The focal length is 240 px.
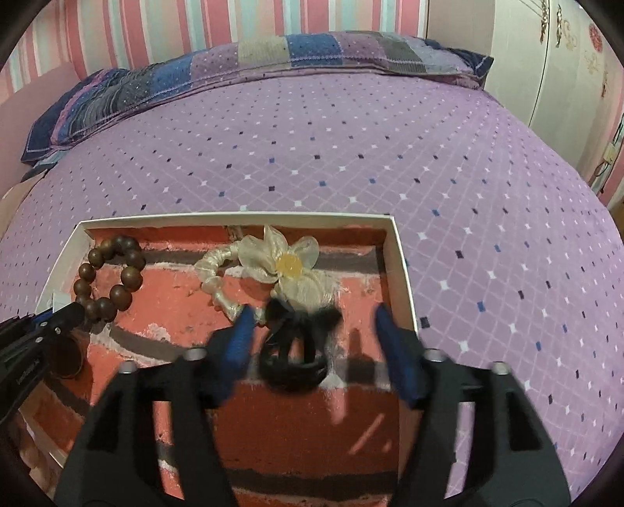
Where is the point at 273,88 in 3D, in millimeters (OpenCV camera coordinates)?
(-96, -409, 514)

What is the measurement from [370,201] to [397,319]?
123 mm

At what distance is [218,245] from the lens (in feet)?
0.63

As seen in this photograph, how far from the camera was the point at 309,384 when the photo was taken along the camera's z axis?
12.3cm

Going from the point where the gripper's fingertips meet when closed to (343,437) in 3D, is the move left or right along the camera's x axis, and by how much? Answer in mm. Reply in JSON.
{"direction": "right", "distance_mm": 18}

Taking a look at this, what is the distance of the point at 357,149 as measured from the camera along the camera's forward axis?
286 mm

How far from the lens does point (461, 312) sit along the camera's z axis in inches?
5.94

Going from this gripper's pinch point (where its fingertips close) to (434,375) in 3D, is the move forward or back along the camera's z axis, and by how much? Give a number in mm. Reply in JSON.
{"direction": "back", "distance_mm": 67}

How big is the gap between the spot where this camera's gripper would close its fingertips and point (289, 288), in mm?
24

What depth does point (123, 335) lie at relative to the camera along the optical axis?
5.59 inches

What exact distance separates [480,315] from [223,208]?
24.8cm

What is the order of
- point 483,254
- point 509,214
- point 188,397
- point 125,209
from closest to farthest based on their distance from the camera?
point 188,397 → point 483,254 → point 509,214 → point 125,209

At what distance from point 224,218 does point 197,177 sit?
0.427ft

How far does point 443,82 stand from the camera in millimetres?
645

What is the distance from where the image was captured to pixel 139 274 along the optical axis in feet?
0.56

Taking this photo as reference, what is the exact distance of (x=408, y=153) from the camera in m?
0.28

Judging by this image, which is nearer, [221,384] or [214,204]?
[221,384]

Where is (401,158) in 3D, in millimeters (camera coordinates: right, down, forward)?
(114, -115, 277)

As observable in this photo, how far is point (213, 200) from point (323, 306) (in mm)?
167

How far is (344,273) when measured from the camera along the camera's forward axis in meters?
0.18

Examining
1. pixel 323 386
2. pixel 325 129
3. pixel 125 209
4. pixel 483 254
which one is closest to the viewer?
pixel 323 386

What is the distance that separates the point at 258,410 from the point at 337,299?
0.298ft

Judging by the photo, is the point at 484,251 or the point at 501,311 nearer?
the point at 501,311

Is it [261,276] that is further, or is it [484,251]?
[484,251]

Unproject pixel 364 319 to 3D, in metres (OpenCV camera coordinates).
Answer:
(0.036, 0.047, 0.154)

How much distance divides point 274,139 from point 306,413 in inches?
12.46

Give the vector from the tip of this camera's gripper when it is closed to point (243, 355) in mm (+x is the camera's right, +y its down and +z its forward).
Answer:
(-26, 3, -48)
